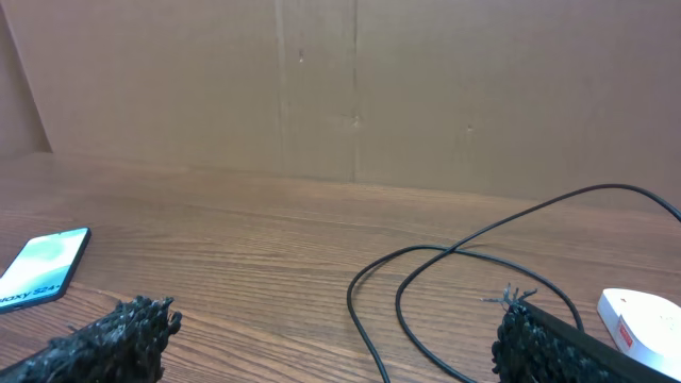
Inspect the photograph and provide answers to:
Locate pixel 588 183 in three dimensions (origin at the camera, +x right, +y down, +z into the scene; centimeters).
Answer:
(39.2, -1.0, 53.4)

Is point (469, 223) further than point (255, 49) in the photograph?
No

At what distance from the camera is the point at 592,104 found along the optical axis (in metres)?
0.492

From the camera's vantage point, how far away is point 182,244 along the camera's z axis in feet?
1.620

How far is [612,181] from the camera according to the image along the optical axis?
0.523 m

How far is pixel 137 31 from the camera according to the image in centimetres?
68.1

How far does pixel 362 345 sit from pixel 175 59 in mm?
640

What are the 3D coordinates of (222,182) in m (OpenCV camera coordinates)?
(-0.231, -0.016, 0.698)

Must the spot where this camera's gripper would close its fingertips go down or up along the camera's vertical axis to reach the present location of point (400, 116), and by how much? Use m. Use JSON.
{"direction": "up", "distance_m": 0.160}

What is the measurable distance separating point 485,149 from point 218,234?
44.2 cm

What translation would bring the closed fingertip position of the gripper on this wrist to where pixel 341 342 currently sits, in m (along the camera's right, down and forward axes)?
(0.004, 0.109, 0.231)

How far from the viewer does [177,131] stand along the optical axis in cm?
74.9

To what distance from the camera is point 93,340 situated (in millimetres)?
67

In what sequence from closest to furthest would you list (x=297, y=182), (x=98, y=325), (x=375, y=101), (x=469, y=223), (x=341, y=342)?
(x=98, y=325) < (x=341, y=342) < (x=469, y=223) < (x=375, y=101) < (x=297, y=182)

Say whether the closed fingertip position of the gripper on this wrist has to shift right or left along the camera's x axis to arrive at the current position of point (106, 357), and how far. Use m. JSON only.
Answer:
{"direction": "left", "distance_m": 0.047}

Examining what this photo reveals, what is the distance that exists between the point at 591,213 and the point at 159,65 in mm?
821

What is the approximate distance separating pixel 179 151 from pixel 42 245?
350 millimetres

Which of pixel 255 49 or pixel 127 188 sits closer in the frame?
pixel 255 49

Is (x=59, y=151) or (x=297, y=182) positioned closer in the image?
(x=297, y=182)

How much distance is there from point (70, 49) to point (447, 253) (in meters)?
0.880

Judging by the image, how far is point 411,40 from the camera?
1.750 ft

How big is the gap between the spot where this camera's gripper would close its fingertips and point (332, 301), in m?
0.293

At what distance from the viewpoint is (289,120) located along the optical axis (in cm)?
65.3

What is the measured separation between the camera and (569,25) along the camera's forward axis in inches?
18.26

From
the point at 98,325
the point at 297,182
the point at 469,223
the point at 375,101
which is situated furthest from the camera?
the point at 297,182

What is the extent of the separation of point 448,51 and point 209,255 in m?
0.458

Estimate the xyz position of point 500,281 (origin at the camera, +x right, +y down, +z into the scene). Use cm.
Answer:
(18.6, 10.4, 39.1)
